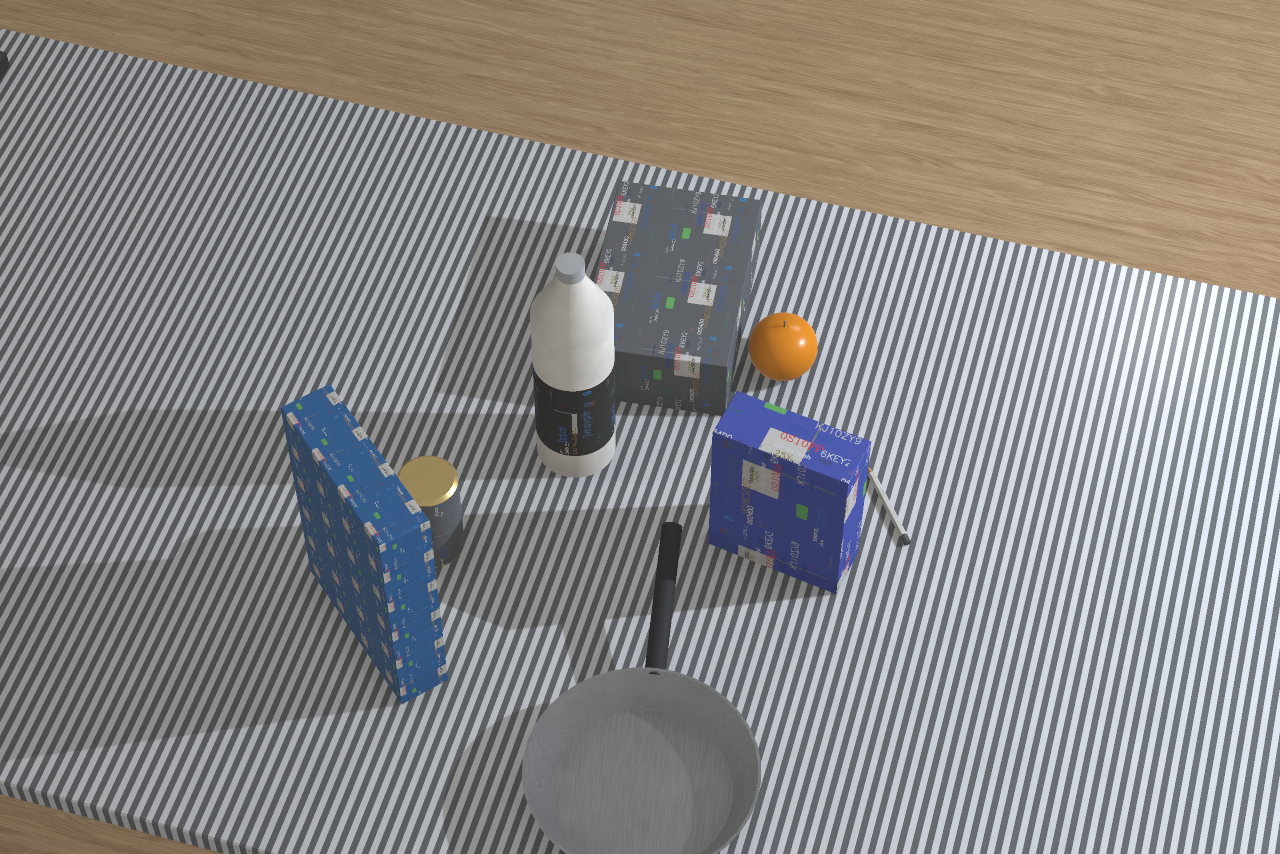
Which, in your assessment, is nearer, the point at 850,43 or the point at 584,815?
the point at 584,815

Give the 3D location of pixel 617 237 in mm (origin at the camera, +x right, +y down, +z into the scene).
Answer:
(-26, -217, 2926)

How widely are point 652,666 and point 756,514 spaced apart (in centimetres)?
20.0

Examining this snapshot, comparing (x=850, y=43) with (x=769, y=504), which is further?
(x=850, y=43)

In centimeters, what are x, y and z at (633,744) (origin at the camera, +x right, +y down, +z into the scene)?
(-0.7, 32.6, 262.2)

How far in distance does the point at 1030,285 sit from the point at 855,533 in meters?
0.46

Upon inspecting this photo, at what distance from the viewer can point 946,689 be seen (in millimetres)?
2666

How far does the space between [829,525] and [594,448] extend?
0.30 metres

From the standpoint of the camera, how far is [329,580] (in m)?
2.69

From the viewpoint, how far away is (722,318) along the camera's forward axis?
112.33 inches

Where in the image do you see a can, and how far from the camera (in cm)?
[437,503], 266.5 cm

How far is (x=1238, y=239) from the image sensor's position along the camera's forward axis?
3860mm

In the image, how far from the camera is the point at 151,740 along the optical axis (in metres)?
2.63

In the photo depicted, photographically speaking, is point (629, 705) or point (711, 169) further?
point (711, 169)

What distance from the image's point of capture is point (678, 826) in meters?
2.56

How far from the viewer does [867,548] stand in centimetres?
277.4

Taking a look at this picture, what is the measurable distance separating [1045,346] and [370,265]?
2.611 ft

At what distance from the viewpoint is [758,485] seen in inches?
104.39
